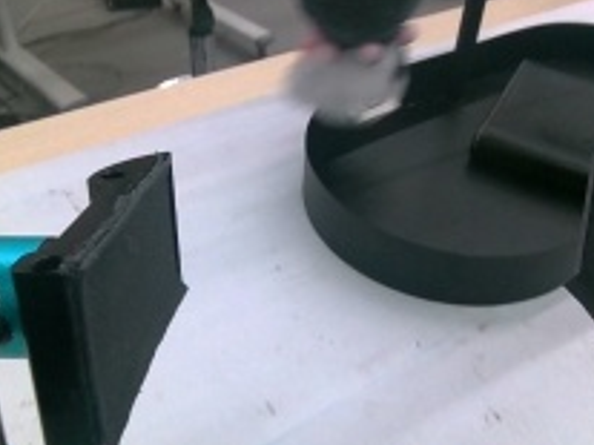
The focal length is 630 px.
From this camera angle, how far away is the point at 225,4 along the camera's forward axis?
6.791 feet

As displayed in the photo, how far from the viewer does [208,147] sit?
35.4 cm

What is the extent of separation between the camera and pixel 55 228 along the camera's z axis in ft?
0.99

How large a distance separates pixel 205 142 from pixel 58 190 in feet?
0.27

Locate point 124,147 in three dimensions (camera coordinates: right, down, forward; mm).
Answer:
(-96, -42, 352)

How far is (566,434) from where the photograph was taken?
0.22 metres

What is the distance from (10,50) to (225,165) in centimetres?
154.4

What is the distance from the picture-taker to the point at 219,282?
27.7 cm

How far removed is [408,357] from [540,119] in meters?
0.18

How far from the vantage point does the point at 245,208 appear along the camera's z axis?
31.5 centimetres

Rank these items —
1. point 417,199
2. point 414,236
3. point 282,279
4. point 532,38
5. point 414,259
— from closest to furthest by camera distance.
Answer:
point 414,259, point 282,279, point 414,236, point 417,199, point 532,38

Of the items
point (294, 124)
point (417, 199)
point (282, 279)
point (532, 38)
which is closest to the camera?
point (282, 279)

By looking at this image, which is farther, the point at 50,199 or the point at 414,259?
the point at 50,199

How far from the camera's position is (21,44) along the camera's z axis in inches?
71.53

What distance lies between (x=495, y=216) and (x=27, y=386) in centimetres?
22.3

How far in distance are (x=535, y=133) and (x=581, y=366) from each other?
14.1 cm

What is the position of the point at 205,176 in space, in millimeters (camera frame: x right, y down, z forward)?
(-48, -25, 334)

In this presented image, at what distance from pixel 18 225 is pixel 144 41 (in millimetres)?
1677

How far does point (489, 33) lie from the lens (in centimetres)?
48.7

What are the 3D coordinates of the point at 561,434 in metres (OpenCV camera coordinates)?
(0.095, 0.076, 0.223)

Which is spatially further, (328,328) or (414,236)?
(414,236)

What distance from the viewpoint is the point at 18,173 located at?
13.10 inches

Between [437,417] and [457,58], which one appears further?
[457,58]
